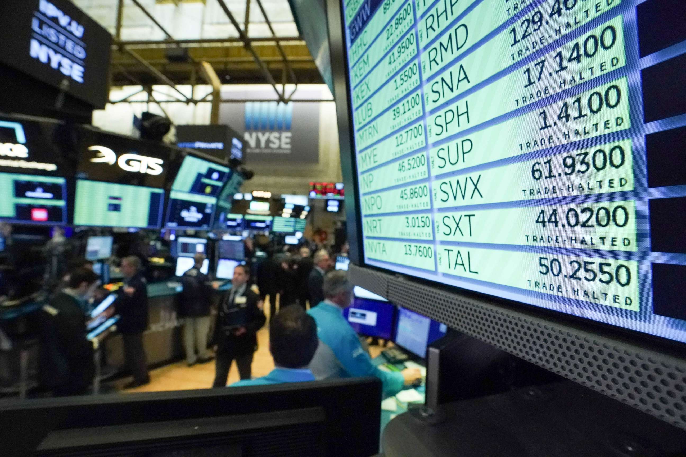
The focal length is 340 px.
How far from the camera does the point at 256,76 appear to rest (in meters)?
13.0

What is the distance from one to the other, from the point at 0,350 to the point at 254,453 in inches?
184

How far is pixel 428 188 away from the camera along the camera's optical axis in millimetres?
929

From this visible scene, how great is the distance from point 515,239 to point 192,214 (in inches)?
166

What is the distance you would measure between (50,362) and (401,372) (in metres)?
3.42

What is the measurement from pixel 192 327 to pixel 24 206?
299 cm

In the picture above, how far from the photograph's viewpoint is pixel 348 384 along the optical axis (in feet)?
2.93

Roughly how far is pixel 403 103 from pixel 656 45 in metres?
0.62

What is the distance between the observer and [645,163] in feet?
1.48

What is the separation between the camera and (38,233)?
14.5ft

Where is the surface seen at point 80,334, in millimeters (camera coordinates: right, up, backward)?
(-2629, -1057, -3441)

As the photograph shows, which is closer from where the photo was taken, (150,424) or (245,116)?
(150,424)

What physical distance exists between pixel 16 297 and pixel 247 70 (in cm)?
1096

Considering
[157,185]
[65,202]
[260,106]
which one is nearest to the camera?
[65,202]

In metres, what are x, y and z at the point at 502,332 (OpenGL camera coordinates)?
(0.30, -0.20, -0.65)

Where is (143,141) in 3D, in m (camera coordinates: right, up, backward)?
(-2.01, 0.88, -3.48)

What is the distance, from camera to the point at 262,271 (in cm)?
738

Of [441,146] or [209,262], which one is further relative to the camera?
[209,262]

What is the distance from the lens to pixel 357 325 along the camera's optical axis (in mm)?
3352

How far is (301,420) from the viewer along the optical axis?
2.57ft

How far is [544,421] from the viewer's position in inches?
30.5

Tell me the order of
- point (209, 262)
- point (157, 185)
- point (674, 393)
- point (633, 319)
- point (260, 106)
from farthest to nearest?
1. point (260, 106)
2. point (209, 262)
3. point (157, 185)
4. point (633, 319)
5. point (674, 393)

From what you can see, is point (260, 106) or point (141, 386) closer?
point (141, 386)
